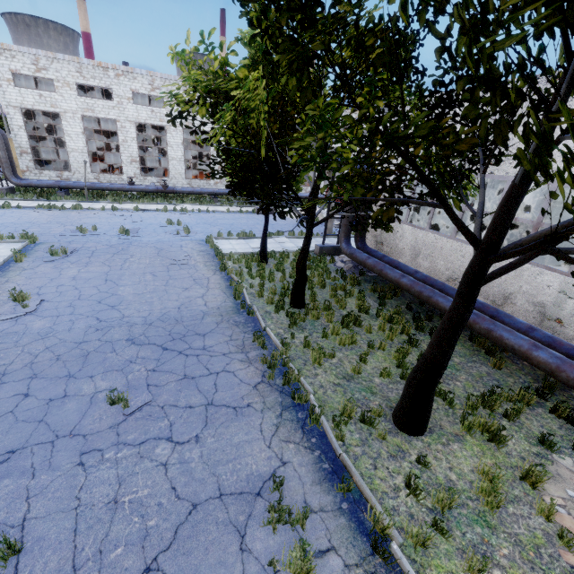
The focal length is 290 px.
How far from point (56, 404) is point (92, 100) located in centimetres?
3186

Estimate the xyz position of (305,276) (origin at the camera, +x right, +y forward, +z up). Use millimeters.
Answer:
(662, 10328, 371)

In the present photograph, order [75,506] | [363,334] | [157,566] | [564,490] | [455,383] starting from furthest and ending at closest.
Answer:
1. [363,334]
2. [455,383]
3. [564,490]
4. [75,506]
5. [157,566]

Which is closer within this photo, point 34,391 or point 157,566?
point 157,566

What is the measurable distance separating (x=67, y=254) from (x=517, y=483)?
57.1ft

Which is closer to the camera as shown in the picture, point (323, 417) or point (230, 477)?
point (230, 477)

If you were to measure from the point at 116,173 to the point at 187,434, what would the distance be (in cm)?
3635

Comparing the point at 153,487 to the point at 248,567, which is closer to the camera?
the point at 248,567

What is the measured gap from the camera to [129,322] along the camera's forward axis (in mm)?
8875

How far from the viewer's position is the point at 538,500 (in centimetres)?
507

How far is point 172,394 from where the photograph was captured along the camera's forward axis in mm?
6469

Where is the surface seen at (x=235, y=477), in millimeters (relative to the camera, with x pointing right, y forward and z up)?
(-887, 4938, -3279)

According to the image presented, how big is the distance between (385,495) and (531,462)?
3.32 metres

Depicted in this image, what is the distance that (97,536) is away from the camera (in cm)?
403

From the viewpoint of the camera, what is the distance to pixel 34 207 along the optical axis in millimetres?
20906

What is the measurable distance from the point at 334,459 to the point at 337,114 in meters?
5.75

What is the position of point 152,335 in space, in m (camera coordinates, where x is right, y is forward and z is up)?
(-3.91, 8.36, -1.42)

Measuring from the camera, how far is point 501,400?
7262 mm

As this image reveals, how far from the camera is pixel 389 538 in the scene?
433 cm

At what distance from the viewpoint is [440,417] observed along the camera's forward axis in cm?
657

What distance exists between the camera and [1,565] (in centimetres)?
358

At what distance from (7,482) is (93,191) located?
3018 centimetres

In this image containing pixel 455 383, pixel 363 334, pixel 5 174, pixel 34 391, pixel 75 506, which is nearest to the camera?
pixel 75 506
